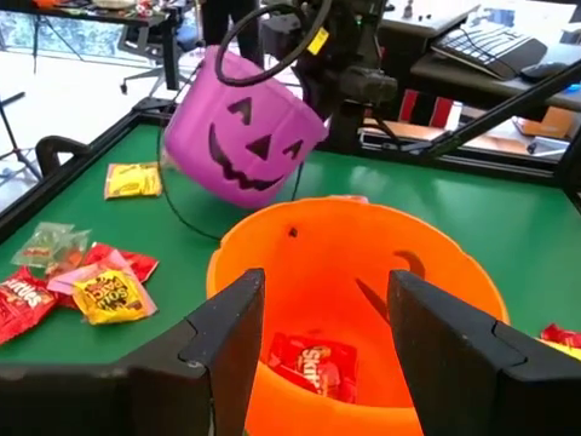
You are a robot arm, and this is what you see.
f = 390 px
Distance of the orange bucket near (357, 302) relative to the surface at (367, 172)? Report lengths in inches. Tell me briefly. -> roughly 12.4 inches
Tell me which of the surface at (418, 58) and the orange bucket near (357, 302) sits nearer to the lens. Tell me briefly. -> The orange bucket near (357, 302) is closest.
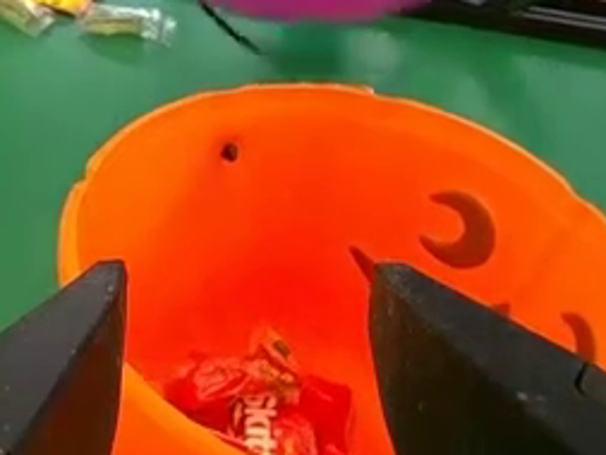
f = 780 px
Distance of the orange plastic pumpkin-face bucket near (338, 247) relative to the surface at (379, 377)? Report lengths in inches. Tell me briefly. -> roughly 9.4 inches
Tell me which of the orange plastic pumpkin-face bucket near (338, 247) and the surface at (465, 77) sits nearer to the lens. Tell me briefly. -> The orange plastic pumpkin-face bucket near (338, 247) is closest.
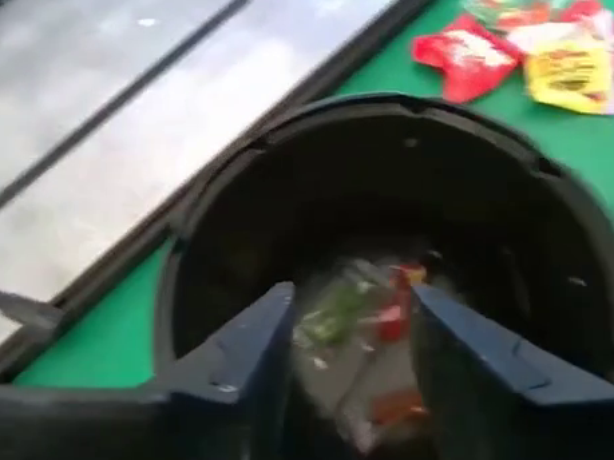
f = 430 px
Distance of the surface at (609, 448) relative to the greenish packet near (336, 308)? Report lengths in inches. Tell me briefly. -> roughly 9.3 inches
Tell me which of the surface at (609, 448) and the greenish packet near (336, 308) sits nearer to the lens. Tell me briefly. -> The surface at (609, 448) is closest.
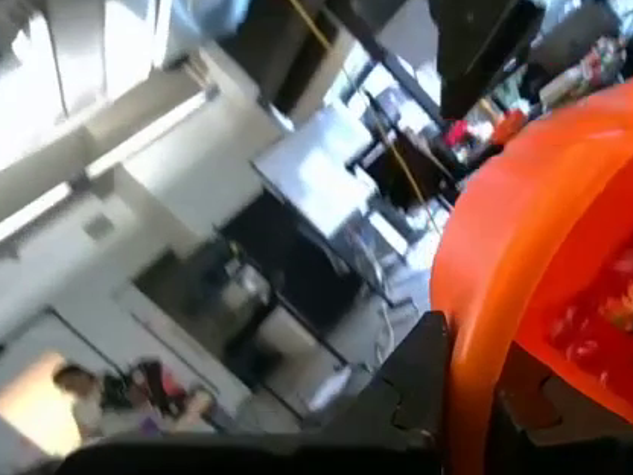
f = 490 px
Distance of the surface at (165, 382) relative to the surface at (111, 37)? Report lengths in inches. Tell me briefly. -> roughly 88.4 inches
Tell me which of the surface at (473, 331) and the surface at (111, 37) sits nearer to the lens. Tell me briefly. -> The surface at (473, 331) is closest.
